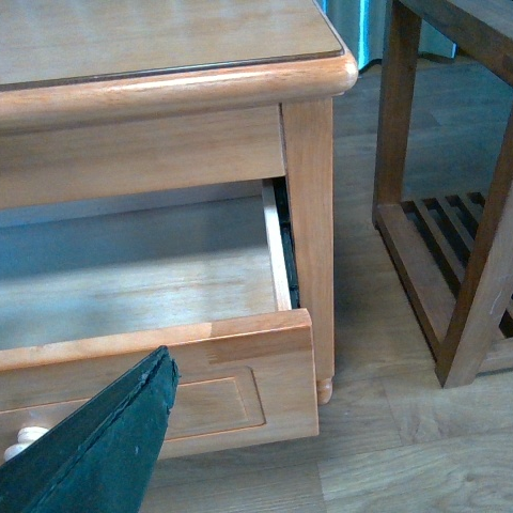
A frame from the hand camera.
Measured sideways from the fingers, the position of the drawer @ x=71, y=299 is 23.2 cm to the left.
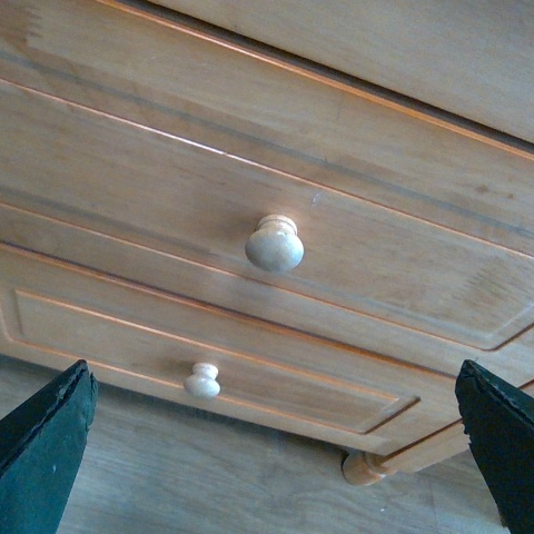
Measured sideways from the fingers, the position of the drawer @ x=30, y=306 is 13.9 cm to the left.
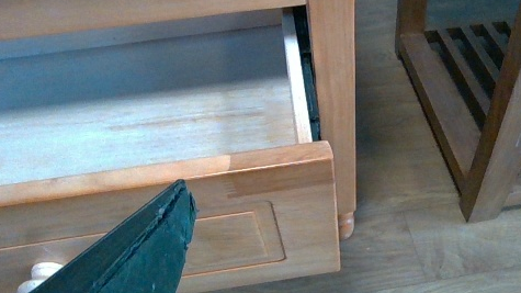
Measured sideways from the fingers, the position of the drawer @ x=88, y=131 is 23.0 cm to the left.
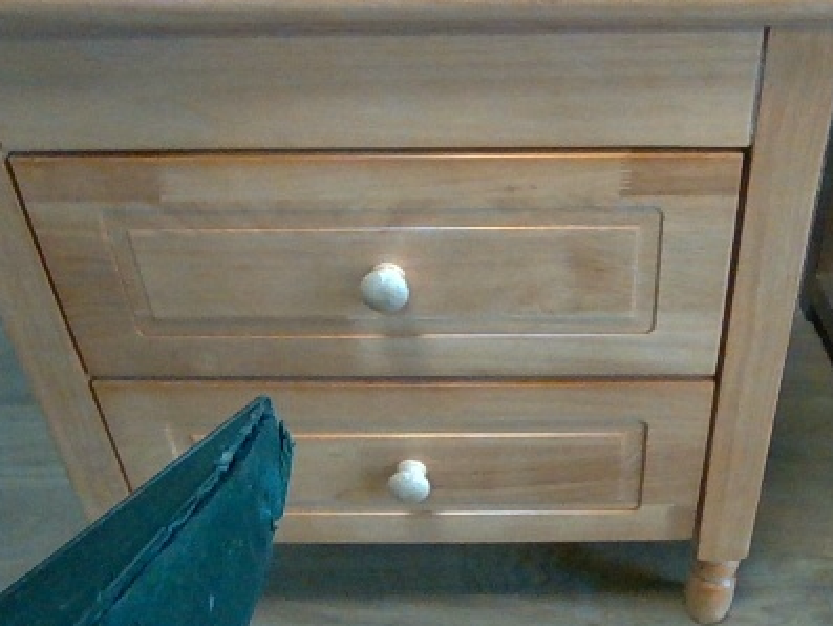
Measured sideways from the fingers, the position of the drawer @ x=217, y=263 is 18.0 cm to the left.
